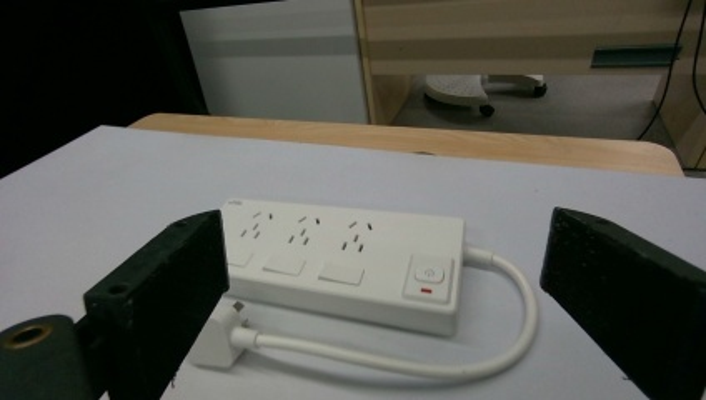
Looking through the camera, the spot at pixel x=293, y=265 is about 26 cm away.
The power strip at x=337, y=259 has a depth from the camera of 26 cm.
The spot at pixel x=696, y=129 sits 115 cm from the camera.
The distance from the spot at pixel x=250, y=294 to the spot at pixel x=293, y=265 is 4 cm.
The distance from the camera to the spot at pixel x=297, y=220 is 30 cm.
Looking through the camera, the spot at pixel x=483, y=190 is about 33 cm away.
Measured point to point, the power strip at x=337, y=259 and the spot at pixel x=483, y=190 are 16 cm apart.
